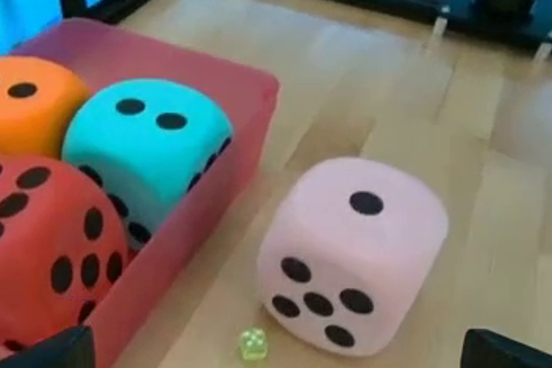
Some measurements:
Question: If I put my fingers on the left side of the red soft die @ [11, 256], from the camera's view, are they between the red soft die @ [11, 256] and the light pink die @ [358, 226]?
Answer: no

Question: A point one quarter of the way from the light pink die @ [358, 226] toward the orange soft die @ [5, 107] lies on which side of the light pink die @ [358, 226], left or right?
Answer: left

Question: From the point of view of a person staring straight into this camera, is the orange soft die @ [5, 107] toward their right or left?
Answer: right

